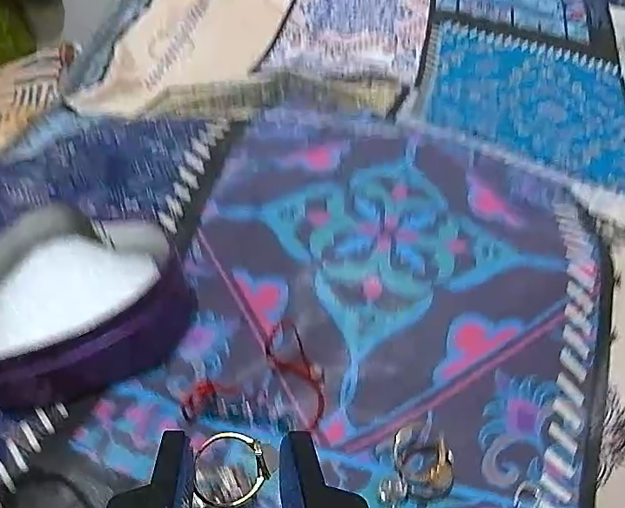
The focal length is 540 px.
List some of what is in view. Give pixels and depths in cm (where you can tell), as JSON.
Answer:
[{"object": "gold ring", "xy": [231, 470]}, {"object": "tin", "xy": [71, 308], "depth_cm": 20.6}]

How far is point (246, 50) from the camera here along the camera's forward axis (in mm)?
560

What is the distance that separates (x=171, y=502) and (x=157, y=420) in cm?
11.3

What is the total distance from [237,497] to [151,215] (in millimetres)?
156

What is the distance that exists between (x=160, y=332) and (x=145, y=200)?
96 millimetres

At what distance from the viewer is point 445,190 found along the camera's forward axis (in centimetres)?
26.4

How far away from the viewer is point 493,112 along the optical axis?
45.4cm

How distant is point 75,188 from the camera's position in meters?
0.29

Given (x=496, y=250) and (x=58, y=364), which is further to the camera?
(x=496, y=250)

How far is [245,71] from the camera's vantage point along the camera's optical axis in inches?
20.88

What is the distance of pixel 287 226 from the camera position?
0.24 metres

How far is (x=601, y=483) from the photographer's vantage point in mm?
168

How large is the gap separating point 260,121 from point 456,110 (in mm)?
208

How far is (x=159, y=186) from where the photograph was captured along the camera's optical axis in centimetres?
28.1

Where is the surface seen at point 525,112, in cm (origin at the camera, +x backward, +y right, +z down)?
(-46.2, 20.0, -13.4)

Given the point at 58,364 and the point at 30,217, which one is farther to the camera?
the point at 30,217

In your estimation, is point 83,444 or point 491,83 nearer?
point 83,444

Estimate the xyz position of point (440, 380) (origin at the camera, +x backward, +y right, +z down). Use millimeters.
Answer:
(-199, 50, 47)
